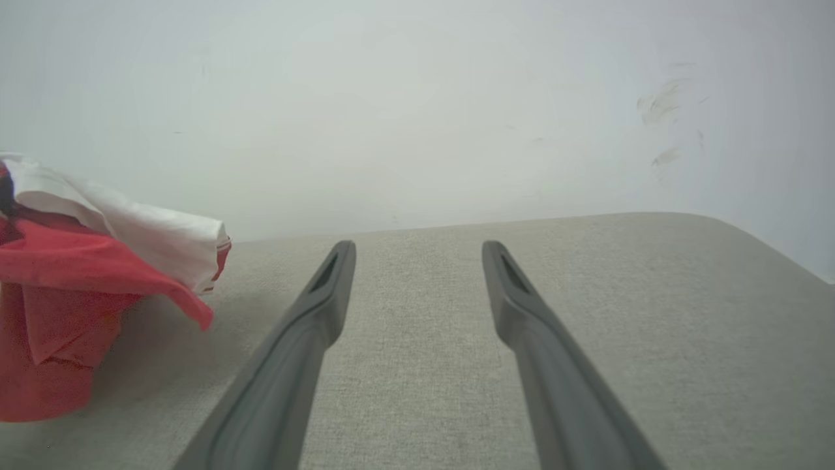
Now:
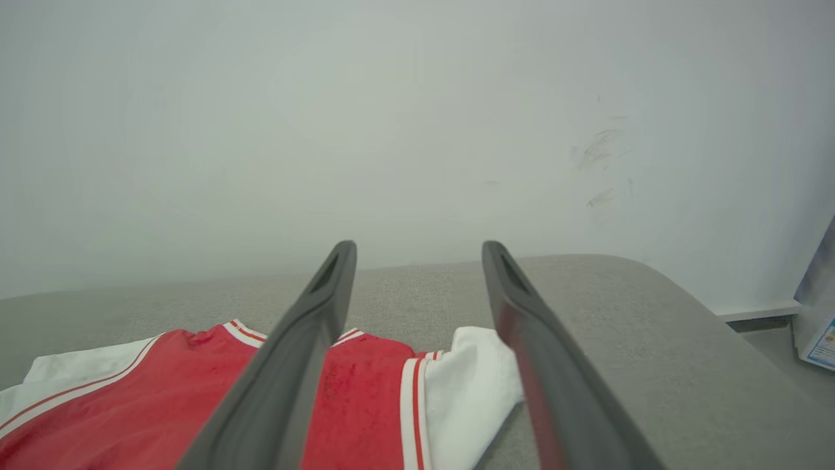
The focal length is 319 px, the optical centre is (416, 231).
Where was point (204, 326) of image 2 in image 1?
[270, 273]
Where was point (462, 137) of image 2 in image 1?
[518, 90]
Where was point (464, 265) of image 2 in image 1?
[517, 223]
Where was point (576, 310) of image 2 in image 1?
[651, 260]
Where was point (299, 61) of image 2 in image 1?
[351, 15]
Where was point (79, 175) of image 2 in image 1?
[142, 140]
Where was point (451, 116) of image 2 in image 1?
[506, 67]
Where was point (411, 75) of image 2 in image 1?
[465, 24]
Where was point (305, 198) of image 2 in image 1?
[355, 159]
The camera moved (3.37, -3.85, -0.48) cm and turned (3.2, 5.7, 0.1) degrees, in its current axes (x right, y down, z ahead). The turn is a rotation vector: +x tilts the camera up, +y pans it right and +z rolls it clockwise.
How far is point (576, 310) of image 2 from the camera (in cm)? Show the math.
In image 1: (651, 260)
Lens distortion: small
Without the rotation = (651, 260) rotated by (-3.2, -5.7, -0.1) degrees = (607, 275)
Parallax in y = 275 - 310 = -35 px
Pixels from centre = 275 - 231 = 44 px
Depth = (focal length * move down - pixels from centre * move ahead) / parallax = (319 * (-3.85) - 44 * (-0.48)) / (-35) = (-1228.15 - (-21.12)) / (-35) = -1207.03 / (-35) = 34.5 cm
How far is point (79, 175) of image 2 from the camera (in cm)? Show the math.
In image 1: (142, 140)
Lens distortion: too large to triangulate
Estimated depth ~ 55.4 cm
